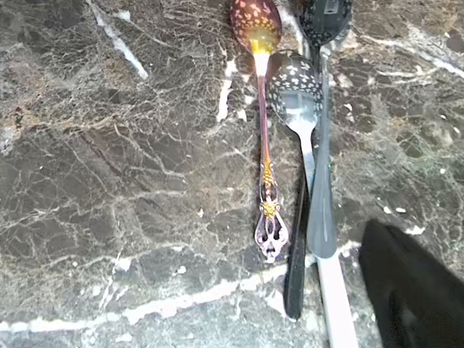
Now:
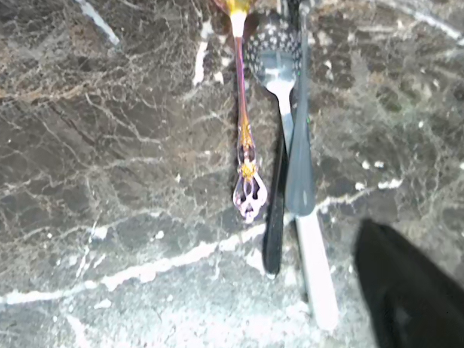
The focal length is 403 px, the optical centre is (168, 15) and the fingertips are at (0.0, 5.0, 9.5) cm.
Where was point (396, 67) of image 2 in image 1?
[416, 113]
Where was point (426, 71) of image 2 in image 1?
[446, 117]
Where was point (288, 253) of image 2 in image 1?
[310, 297]
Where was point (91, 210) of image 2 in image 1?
[115, 241]
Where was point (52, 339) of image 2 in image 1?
out of view
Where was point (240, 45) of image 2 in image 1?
[263, 84]
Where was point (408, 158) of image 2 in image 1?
[430, 204]
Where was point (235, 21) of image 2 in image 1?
[258, 61]
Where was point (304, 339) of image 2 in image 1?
out of view
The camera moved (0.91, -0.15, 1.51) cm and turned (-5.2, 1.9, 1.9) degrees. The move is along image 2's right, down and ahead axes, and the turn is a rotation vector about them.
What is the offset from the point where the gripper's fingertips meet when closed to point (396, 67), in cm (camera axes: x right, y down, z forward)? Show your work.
Match in image 1: (416, 113)
Lens distortion: small
Without the rotation = (416, 113) rotated by (5.2, -1.9, -1.9) degrees = (396, 66)
Parallax in y = 66 - 67 = -1 px, too small to triangulate
Depth ~ 27.8 cm
Right of the camera ~ 15.8 cm
Down from the camera ~ 3.4 cm
Offset = (right, down, depth) - fingertips = (15.8, 3.4, 27.8) - (0.0, 5.0, 9.5) = (15.8, -1.6, 18.3) cm
Between the fingers? no
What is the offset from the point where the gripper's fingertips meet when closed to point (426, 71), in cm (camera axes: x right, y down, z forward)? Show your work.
Match in image 1: (446, 117)
Lens distortion: small
Without the rotation = (446, 117) rotated by (5.2, -1.9, -1.9) degrees = (425, 68)
Parallax in y = 68 - 71 = -3 px, too small to triangulate
Depth ~ 28.1 cm
Right of the camera ~ 18.0 cm
Down from the camera ~ 3.7 cm
Offset = (right, down, depth) - fingertips = (18.0, 3.7, 28.1) - (0.0, 5.0, 9.5) = (18.0, -1.3, 18.6) cm
Between the fingers? no
